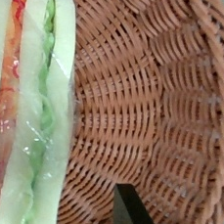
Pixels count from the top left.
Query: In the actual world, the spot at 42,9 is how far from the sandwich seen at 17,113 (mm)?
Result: That's roughly 63 mm.
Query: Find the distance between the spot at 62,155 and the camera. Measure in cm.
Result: I'd estimate 18.0 cm.
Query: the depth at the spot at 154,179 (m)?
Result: 0.271 m.
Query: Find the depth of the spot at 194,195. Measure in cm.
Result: The spot at 194,195 sits about 24.4 cm away.
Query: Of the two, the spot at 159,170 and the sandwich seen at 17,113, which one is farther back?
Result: The spot at 159,170, it's more distant.
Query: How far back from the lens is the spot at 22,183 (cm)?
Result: Its depth is about 16.1 cm.
